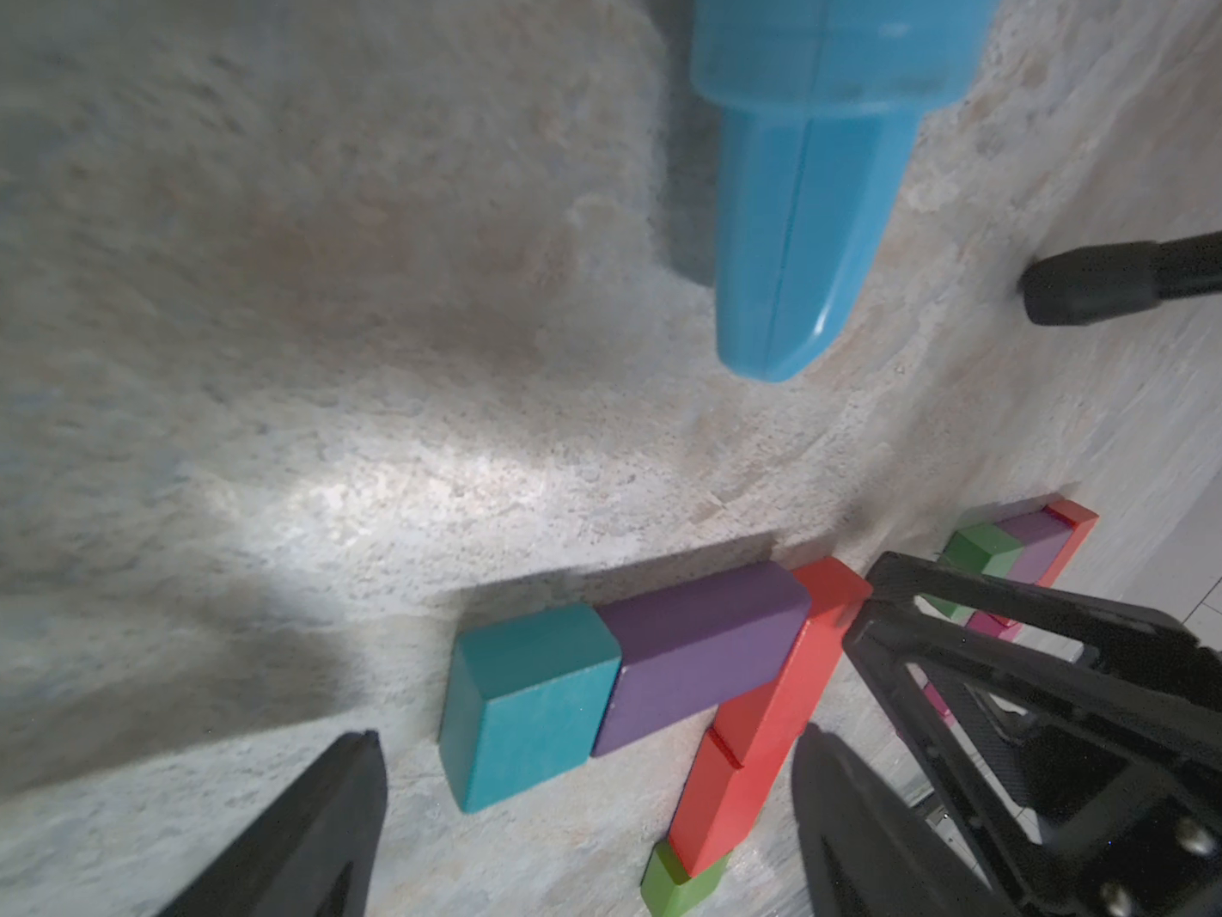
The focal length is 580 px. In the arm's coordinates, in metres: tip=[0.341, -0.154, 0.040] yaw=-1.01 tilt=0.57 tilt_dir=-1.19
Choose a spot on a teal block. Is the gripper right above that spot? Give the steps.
Teal block: pixel (532, 707)
Going straight down, the gripper lands at: (559, 693)
Error right in the picture ≈ -0.005 m
Error up in the picture ≈ 0.000 m
Picture right, in the arm's axes = (cos(yaw), sin(yaw)) = (cos(-1.01), sin(-1.01)) = (0.532, -0.847)
Picture up, in the arm's axes = (-sin(yaw), cos(yaw)) = (0.847, 0.532)
Move = error right · picture right + error up · picture up = -0.005 · (0.532, -0.847) + 0.000 · (0.847, 0.532) = (-0.003, 0.004) m
Goal = tip + move = (0.341, -0.154) + (-0.003, 0.004) = (0.338, -0.150) m
Distance to move = √((-0.003)² + 0.004²) = 0.005 m
Lined up (within 0.02 m)? 0.005 < 0.02, so yes
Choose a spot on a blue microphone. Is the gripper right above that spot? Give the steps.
Blue microphone: pixel (807, 198)
Going straight down, the gripper lands at: (559, 693)
Error right in the picture ≈ 0.031 m
Error up in the picture ≈ 0.078 m
Picture right, in the arm's axes = (cos(yaw), sin(yaw)) = (cos(-1.01), sin(-1.01)) = (0.532, -0.847)
Picture up, in the arm's axes = (-sin(yaw), cos(yaw)) = (0.847, 0.532)
Move = error right · picture right + error up · picture up = 0.031 · (0.532, -0.847) + 0.078 · (0.847, 0.532) = (0.083, 0.015) m
Goal = tip + move = (0.341, -0.154) + (0.083, 0.015) = (0.424, -0.139) m
Distance to move = √(0.083² + 0.015²) = 0.084 m
Lined up (within 0.02 m)? 0.084 ≥ 0.02, so no
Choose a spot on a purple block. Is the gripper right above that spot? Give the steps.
Purple block: pixel (699, 644)
Going straight down, the gripper lands at: (559, 693)
Error right in the picture ≈ 0.033 m
Error up in the picture ≈ -0.008 m, ignoring height (the point only appears above the landing spot because of the viewpoint)
Picture right, in the arm's axes = (cos(yaw), sin(yaw)) = (cos(-1.01), sin(-1.01)) = (0.532, -0.847)
Picture up, in the arm's axes = (-sin(yaw), cos(yaw)) = (0.847, 0.532)
Move = error right · picture right + error up · picture up = 0.033 · (0.532, -0.847) + (-0.008) · (0.847, 0.532) = (0.011, -0.032) m
Goal = tip + move = (0.341, -0.154) + (0.011, -0.032) = (0.352, -0.186) m
Distance to move = √(0.011² + (-0.032)²) = 0.034 m
Lined up (within 0.02 m)? 0.034 ≥ 0.02, so no
